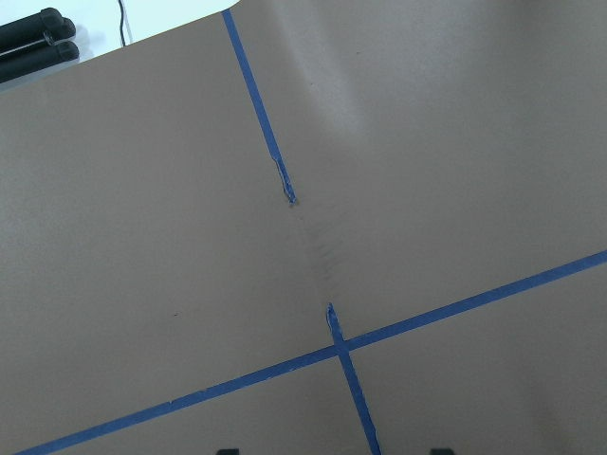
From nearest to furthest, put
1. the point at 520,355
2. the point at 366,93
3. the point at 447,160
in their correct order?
the point at 520,355, the point at 447,160, the point at 366,93

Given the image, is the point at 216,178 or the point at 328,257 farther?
the point at 216,178

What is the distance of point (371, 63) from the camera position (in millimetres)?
477

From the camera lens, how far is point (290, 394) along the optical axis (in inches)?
15.88

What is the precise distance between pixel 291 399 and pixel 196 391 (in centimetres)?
9.0

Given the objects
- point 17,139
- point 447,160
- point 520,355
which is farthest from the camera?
point 17,139

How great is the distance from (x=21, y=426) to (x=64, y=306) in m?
0.119

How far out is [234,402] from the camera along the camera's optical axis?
408 millimetres

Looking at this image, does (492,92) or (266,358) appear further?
(492,92)

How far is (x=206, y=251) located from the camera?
17.61 inches

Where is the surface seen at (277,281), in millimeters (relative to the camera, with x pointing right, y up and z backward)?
(-26, -50, -431)

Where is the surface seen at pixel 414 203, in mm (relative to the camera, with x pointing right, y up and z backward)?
(109, 26, -433)

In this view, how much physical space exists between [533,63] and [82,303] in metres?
0.525

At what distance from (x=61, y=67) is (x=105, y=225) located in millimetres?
319

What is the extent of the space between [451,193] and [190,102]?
11.73 inches

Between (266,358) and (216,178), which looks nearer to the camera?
(266,358)

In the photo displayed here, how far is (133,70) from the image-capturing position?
20.15 inches

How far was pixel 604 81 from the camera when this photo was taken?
1.443 ft

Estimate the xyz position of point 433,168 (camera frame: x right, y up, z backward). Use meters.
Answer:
(0.129, 0.062, -0.440)

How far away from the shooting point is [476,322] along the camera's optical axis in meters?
0.399

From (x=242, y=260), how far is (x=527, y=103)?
0.328m

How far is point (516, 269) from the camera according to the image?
15.99 inches

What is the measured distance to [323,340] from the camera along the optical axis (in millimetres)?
412
